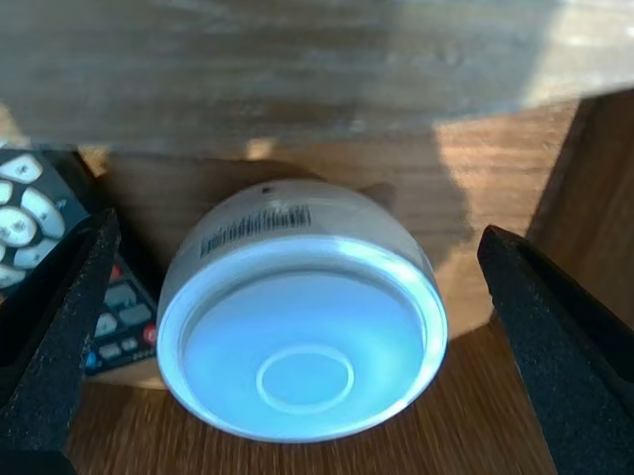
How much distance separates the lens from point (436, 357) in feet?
0.43

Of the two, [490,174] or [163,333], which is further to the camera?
[490,174]

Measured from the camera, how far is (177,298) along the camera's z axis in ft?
0.37

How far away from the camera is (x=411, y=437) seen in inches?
7.12

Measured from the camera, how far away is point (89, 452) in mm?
176

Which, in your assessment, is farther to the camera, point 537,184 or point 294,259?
point 537,184

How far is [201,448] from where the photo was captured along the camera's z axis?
0.610ft

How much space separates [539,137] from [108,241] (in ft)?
0.45

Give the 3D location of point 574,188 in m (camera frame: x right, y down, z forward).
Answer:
(0.085, -0.016, 0.168)

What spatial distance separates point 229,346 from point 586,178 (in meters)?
0.13

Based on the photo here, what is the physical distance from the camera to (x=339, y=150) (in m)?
0.16

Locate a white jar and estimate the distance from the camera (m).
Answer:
(299, 344), 0.119 m

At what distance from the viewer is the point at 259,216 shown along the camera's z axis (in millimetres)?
117

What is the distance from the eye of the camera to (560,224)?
0.17 m

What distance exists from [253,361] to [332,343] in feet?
0.07

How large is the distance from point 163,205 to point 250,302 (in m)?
0.07

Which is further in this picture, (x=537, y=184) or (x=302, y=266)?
(x=537, y=184)

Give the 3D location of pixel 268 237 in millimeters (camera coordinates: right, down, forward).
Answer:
(-12, 0, 110)

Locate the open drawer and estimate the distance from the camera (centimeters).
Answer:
(488,432), 17.1 centimeters
